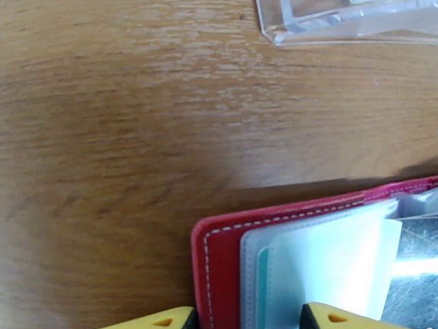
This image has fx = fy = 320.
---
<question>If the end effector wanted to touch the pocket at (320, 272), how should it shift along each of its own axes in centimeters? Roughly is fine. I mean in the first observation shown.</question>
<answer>2 to the right, 1 up, 1 forward</answer>
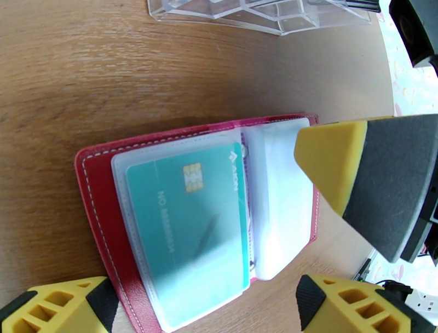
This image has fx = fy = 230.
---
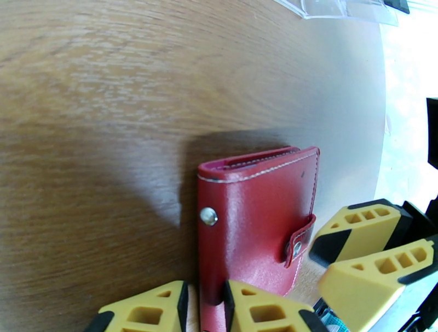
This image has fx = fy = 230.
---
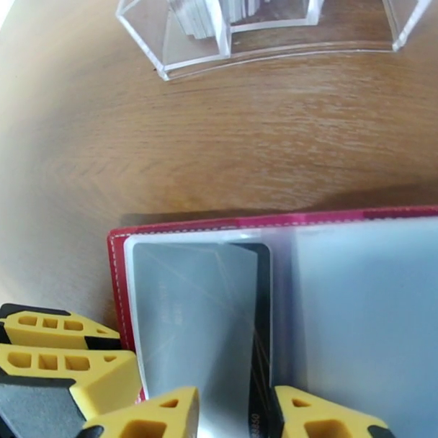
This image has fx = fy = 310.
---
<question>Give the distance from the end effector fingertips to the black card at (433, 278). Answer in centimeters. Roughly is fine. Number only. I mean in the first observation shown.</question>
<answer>7</answer>
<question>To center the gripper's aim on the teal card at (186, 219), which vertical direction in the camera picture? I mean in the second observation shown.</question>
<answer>up</answer>
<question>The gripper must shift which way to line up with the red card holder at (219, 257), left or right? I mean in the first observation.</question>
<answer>left</answer>
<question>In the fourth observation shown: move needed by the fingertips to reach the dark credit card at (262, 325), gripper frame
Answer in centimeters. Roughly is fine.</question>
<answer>0 to the right, 2 up, 1 forward</answer>
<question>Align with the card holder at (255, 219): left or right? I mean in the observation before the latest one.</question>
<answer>right</answer>
